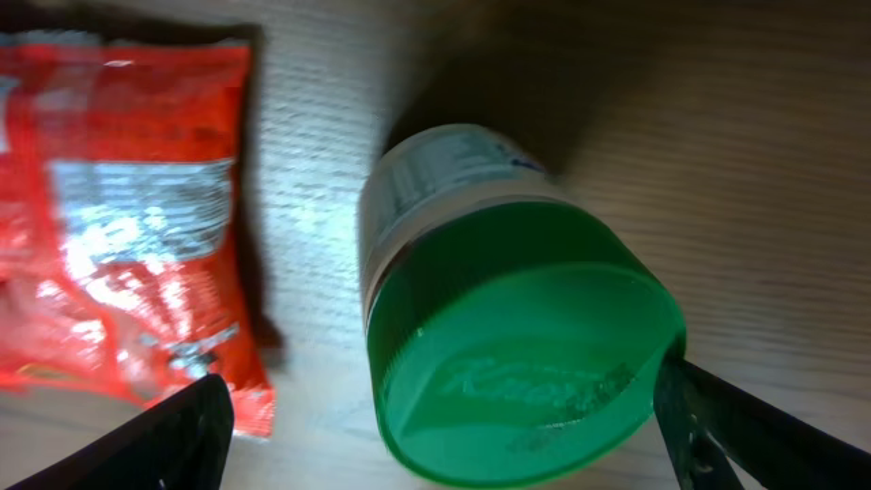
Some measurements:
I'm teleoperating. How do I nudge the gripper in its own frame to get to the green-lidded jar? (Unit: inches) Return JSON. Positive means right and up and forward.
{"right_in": 0.7, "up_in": 1.0, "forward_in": -0.2}

